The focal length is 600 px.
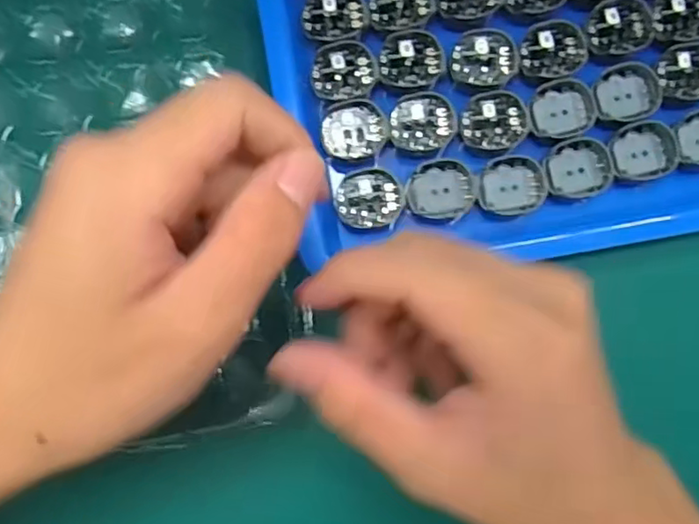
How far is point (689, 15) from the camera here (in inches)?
10.50

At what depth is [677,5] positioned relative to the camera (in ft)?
0.87

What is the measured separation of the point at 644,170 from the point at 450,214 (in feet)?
0.28

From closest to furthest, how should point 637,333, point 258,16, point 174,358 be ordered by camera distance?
point 174,358 < point 258,16 < point 637,333

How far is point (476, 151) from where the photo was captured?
25.9 centimetres

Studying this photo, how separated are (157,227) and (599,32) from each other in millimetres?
218

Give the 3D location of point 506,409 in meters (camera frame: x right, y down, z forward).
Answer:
(0.039, 0.037, 0.151)

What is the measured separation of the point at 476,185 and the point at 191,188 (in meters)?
0.14

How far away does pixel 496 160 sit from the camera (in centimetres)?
25.7

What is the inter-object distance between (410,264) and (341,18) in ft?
0.50

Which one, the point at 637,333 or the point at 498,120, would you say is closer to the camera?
the point at 498,120

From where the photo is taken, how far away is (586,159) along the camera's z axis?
0.26 meters

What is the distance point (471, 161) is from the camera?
0.849 feet

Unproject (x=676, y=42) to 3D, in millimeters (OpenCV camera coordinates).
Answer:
(143, -96, 264)

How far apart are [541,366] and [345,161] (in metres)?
0.14

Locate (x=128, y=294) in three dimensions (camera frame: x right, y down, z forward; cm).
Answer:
(-5.1, 0.7, 14.0)

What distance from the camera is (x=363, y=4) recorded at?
0.865ft

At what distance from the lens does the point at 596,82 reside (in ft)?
0.86

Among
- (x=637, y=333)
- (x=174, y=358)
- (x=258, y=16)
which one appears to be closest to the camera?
(x=174, y=358)

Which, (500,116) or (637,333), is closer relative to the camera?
(500,116)

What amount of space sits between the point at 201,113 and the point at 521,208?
0.16 metres

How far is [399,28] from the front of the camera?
0.26m

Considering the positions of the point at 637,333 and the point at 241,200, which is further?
the point at 637,333
